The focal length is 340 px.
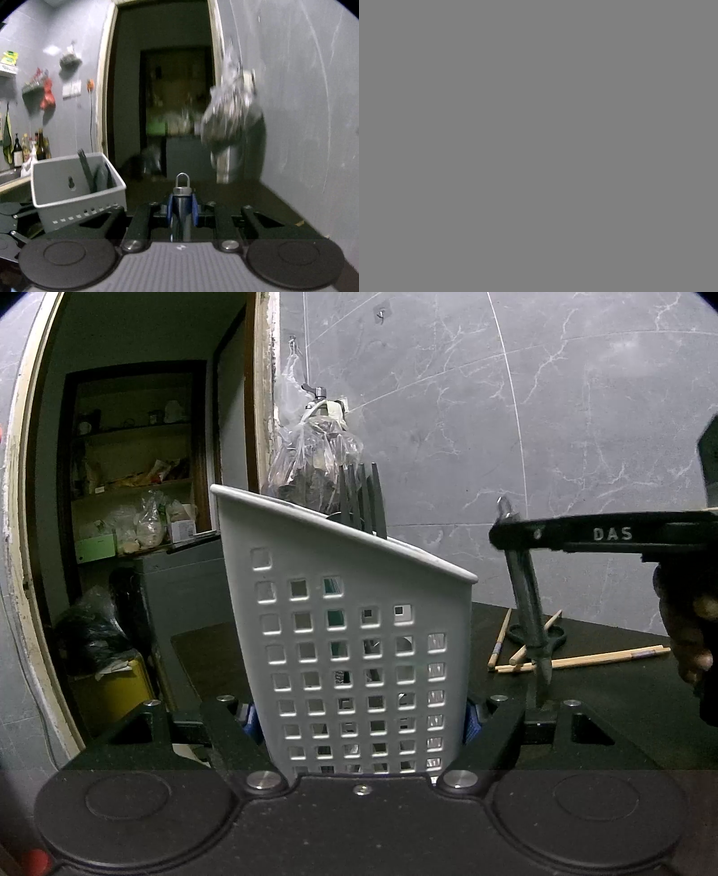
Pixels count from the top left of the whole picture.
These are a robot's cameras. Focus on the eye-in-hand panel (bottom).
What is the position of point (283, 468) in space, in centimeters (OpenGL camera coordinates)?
(-14.1, 25.5, -59.8)

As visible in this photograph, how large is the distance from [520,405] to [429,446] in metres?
0.208

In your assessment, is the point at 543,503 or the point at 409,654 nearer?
the point at 409,654

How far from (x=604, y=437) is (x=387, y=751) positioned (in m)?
0.498

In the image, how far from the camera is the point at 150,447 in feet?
5.117

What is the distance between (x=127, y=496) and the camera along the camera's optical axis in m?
1.543

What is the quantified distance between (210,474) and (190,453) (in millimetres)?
182

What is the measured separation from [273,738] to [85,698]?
1.667 metres

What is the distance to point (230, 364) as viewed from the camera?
135.2 centimetres

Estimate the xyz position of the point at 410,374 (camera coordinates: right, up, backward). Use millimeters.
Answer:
(107, 463, -569)

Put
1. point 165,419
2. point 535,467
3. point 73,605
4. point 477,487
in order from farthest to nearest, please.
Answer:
point 165,419 > point 73,605 > point 477,487 > point 535,467

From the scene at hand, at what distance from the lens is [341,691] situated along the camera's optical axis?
98mm

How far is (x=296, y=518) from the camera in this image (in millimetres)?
84

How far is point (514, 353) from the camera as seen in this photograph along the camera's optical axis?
0.393 metres

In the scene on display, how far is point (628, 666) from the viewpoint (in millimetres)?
280

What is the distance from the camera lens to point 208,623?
114.1 centimetres

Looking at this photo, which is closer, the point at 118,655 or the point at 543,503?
the point at 543,503
